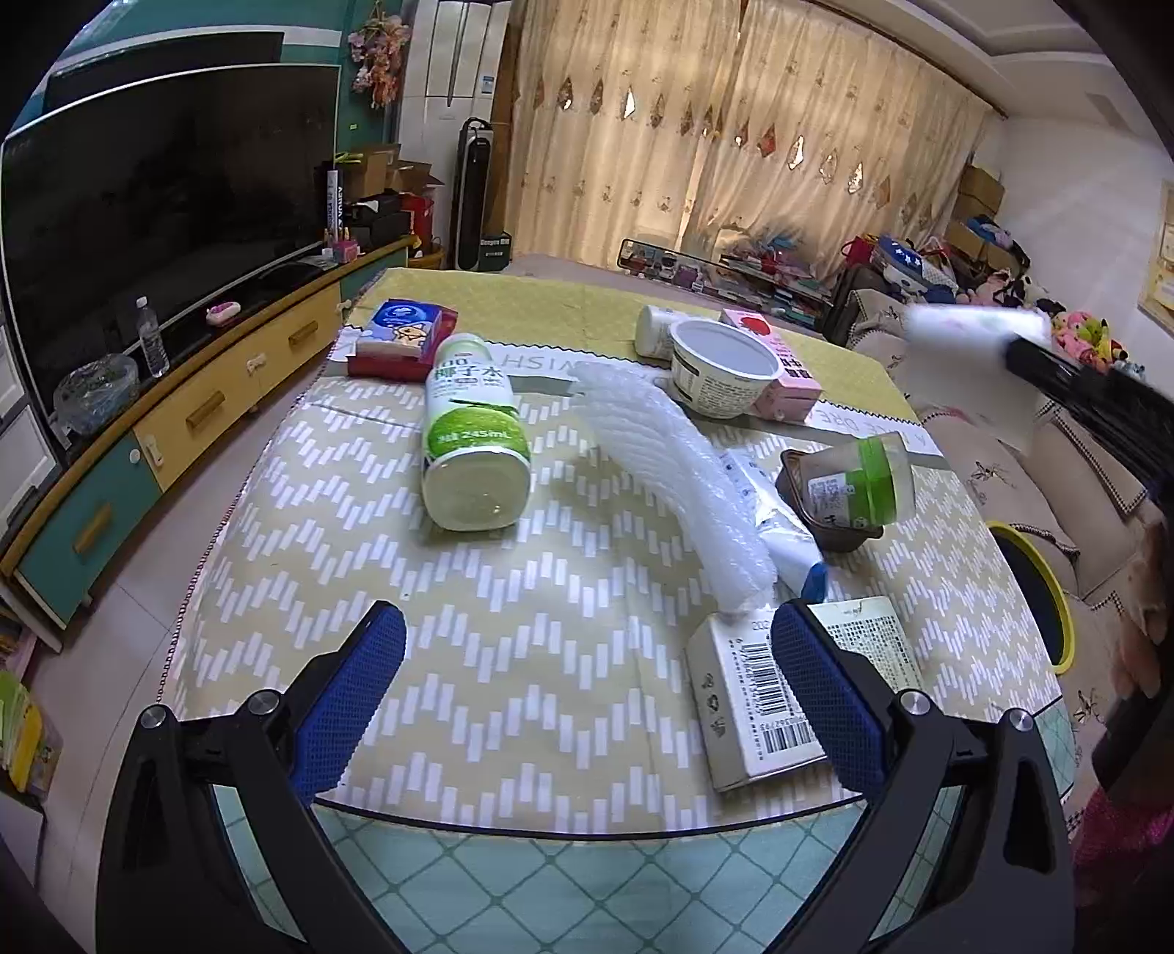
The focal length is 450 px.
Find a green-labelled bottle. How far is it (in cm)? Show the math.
Position in the image: (473, 434)
Edges: (422, 432), (525, 432)
Span in the image = 525 − 422 = 103 px
Actual span ≈ 4.8 cm
Depth = focal length × actual span ÷ span in the image = 450 × 4.8 ÷ 103 = 21.0 cm
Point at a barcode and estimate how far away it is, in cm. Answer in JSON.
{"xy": [767, 687], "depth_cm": 15.4}
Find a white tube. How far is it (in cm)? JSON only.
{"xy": [789, 543], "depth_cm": 22.6}
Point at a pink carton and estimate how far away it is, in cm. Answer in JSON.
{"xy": [789, 396], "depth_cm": 33.6}
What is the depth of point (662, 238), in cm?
252.1
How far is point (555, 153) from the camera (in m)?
2.182
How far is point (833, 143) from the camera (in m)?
1.780
